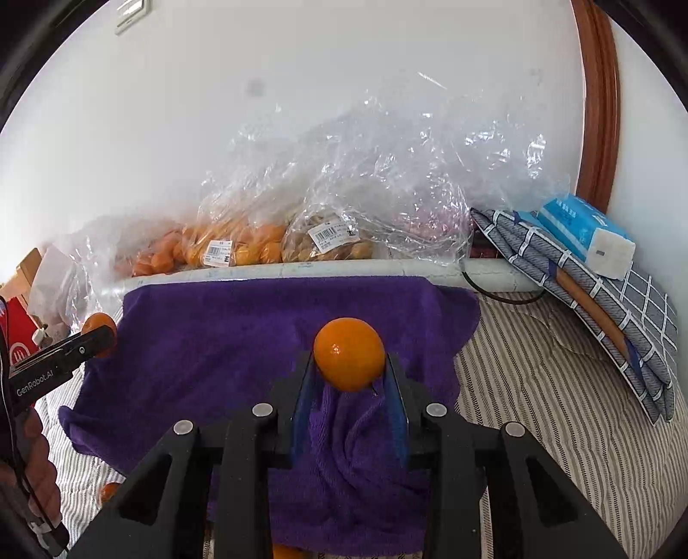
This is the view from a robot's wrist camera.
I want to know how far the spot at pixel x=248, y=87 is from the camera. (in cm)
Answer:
27.1 cm
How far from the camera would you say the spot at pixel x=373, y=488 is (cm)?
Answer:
12.6 cm
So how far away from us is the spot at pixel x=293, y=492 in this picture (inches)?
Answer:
5.1 in
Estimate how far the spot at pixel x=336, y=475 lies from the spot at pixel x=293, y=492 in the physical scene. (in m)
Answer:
0.031 m
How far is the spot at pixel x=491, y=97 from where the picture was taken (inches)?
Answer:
6.1 in
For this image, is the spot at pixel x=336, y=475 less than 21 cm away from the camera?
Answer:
yep
